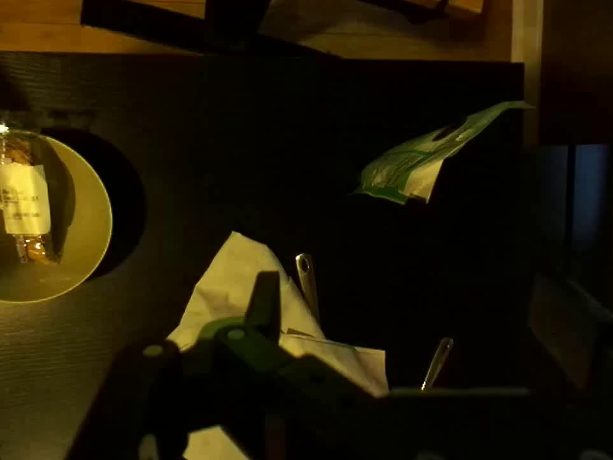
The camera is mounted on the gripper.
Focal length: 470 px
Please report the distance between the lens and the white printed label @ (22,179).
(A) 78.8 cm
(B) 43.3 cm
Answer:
(B) 43.3 cm
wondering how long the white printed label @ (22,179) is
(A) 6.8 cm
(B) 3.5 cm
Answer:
(A) 6.8 cm
